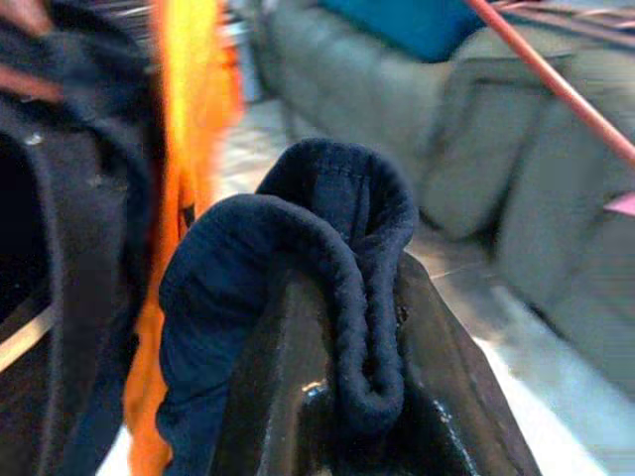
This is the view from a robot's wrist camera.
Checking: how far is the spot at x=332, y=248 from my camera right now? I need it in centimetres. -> approximately 7.2 centimetres
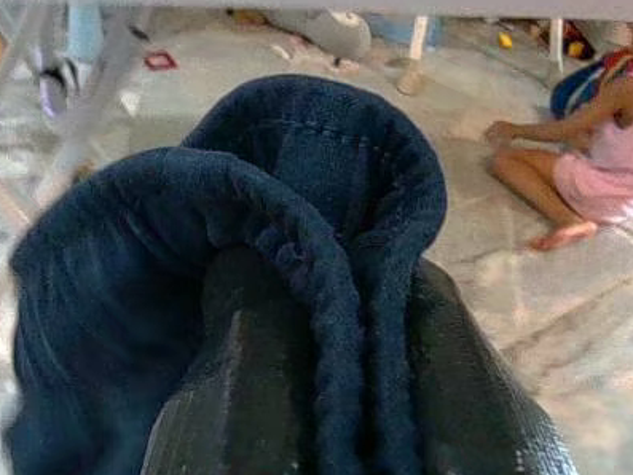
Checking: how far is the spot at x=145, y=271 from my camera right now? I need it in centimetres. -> approximately 9.6 centimetres
